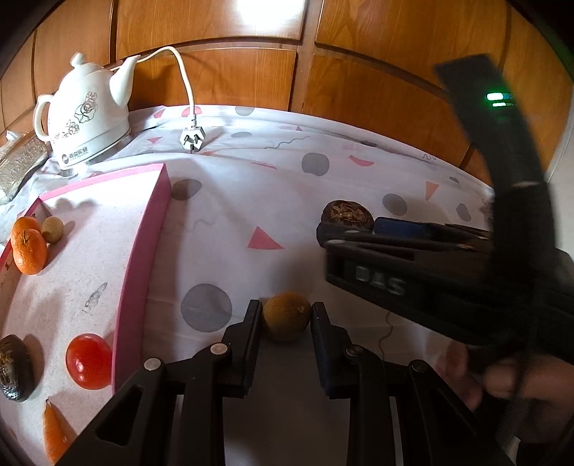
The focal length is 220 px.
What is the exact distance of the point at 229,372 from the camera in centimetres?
6.8

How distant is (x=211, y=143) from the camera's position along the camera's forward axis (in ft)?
0.848

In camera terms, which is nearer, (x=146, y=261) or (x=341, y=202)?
(x=146, y=261)

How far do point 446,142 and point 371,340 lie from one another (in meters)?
0.427

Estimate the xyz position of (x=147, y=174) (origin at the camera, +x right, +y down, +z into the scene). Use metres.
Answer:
(-0.117, -0.064, 0.153)

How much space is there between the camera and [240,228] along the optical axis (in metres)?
0.158

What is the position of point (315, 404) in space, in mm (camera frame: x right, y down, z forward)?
(15, 78, 90)

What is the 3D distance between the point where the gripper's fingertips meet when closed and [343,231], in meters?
0.060

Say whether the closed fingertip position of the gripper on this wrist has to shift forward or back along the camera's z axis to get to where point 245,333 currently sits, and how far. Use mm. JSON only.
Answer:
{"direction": "back", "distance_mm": 42}

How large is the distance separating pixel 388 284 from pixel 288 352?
0.066 metres

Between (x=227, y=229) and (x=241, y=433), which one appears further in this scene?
(x=227, y=229)

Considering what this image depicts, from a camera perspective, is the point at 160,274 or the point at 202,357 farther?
the point at 160,274

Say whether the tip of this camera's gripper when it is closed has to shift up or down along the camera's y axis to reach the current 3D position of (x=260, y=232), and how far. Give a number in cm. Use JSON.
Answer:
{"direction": "up", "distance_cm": 4.7}

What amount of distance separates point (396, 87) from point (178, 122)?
371mm

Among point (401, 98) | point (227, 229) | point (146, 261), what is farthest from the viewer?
point (401, 98)

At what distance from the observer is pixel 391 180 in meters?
0.231

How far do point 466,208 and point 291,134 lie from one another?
286 millimetres

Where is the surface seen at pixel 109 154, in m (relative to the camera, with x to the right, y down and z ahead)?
(-0.265, -0.143, 0.230)

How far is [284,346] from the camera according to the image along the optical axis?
0.358 feet

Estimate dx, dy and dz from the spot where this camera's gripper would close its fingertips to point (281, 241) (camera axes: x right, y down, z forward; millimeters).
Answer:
(-3, -41, 28)

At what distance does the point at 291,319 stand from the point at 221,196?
0.401 feet

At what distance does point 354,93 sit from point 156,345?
1.337ft

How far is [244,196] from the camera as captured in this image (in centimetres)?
18.1

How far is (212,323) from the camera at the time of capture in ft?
0.362

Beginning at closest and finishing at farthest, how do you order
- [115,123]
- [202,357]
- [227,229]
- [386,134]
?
[202,357] < [227,229] < [115,123] < [386,134]

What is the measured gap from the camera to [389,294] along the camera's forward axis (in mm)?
68

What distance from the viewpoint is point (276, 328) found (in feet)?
0.337
